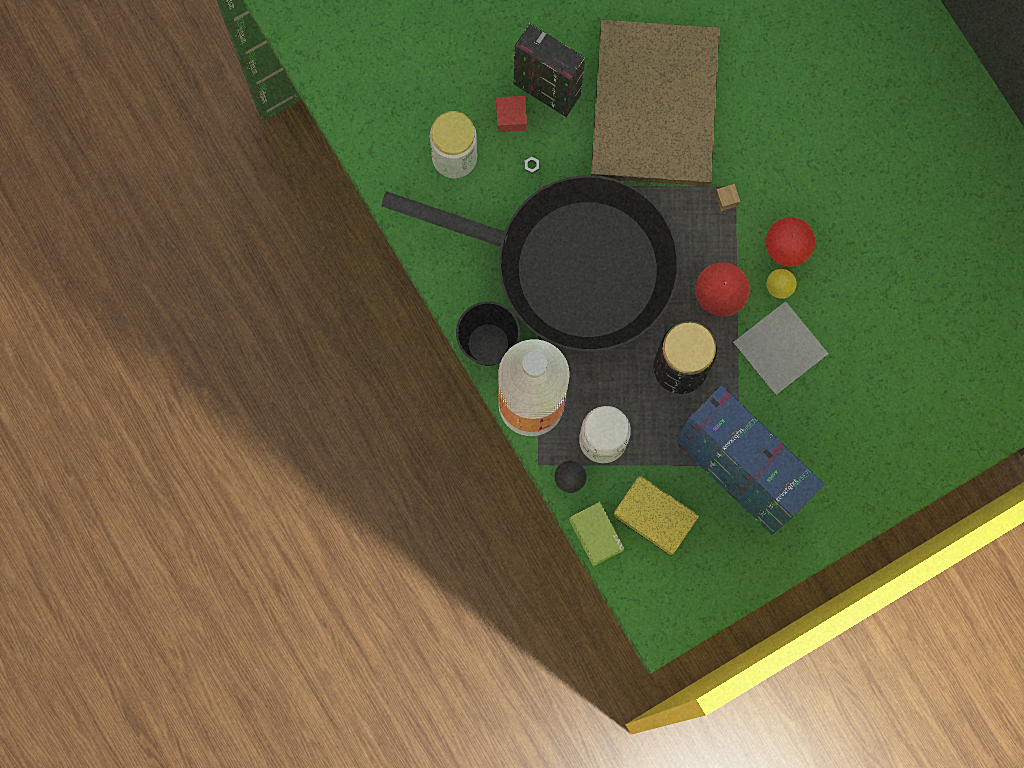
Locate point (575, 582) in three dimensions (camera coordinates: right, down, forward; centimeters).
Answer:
(11.0, 34.3, 399.2)

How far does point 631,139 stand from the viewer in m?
3.124

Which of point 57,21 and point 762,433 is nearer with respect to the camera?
point 762,433

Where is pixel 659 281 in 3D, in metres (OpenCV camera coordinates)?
(0.198, -0.138, 3.103)

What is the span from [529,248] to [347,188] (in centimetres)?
104.8

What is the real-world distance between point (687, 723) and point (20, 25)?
1713mm

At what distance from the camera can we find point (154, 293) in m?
4.071

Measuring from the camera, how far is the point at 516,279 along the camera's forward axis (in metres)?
3.103

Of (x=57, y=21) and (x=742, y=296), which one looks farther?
(x=57, y=21)

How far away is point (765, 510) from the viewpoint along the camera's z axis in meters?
2.953

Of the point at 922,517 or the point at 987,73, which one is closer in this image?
the point at 987,73

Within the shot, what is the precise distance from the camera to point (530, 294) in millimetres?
3108

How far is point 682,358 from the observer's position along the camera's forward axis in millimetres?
2944

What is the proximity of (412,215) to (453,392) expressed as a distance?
1.008 m

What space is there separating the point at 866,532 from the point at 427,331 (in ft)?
3.971

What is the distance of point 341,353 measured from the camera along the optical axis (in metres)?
4.055

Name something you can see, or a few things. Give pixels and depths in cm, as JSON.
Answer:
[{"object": "cup", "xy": [487, 332], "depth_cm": 310.0}, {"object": "pan", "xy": [577, 259], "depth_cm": 311.7}]

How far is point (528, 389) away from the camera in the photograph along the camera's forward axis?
2821mm
